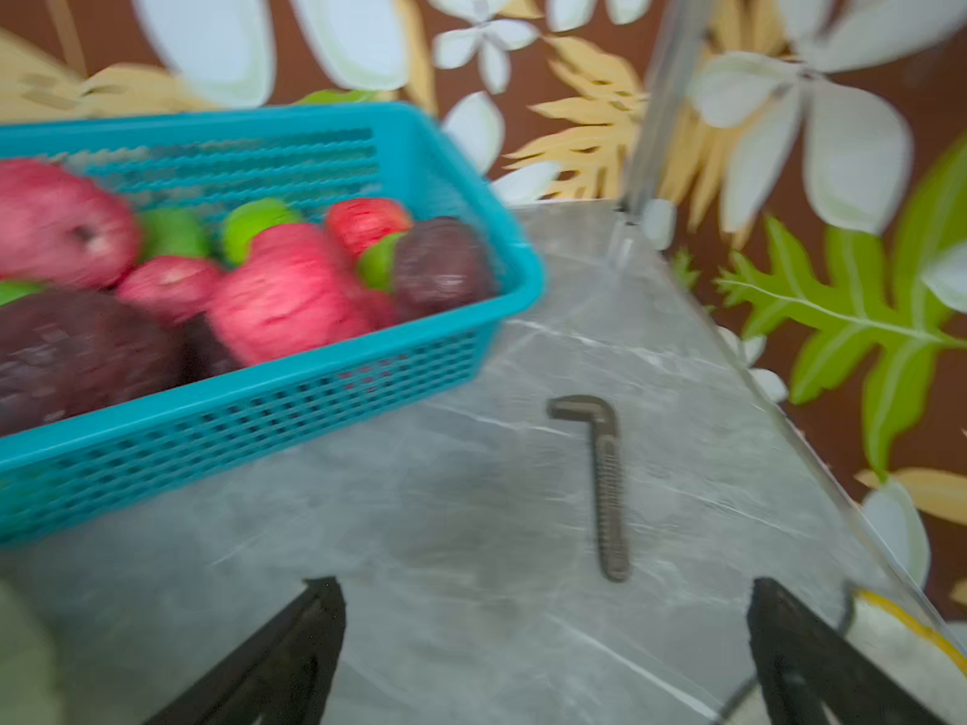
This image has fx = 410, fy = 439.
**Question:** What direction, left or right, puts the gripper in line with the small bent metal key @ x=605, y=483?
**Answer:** right

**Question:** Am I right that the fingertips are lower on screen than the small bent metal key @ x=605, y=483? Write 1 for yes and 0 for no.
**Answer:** 1

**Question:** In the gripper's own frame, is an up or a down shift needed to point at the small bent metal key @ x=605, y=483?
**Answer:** down

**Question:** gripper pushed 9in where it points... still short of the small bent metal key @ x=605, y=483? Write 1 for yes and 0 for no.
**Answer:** 0

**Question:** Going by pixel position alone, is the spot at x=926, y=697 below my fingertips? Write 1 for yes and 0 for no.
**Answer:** 1

